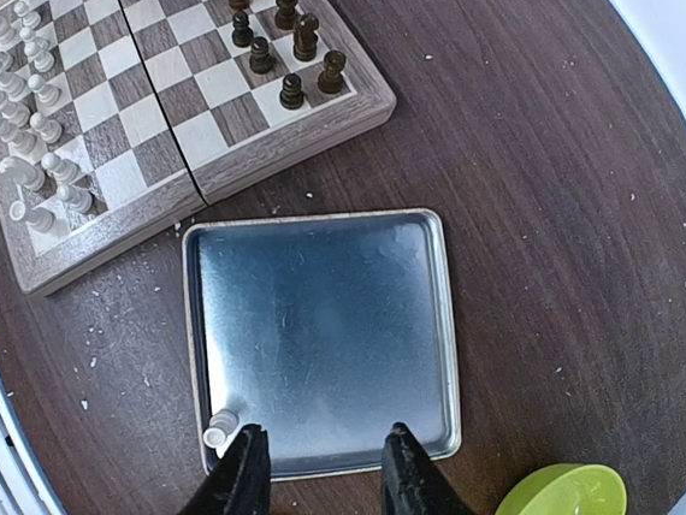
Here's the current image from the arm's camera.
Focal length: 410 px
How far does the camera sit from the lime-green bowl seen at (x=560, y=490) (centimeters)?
22.8 cm

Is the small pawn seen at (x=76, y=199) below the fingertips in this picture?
no

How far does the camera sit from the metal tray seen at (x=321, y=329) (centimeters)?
25.5 cm

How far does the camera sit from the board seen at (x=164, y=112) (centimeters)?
25.2 cm

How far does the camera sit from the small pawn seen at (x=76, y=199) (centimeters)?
21.9 cm

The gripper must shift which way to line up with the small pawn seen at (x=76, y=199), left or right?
left

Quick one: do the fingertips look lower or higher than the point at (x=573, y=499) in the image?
higher

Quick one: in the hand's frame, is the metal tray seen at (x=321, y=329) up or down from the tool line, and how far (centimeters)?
7.7 cm down

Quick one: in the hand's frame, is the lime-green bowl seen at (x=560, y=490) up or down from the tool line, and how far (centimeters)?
19.1 cm down

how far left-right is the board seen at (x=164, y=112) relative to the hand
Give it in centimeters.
10.5 cm to the left

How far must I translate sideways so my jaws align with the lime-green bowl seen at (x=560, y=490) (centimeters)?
18.2 cm to the right

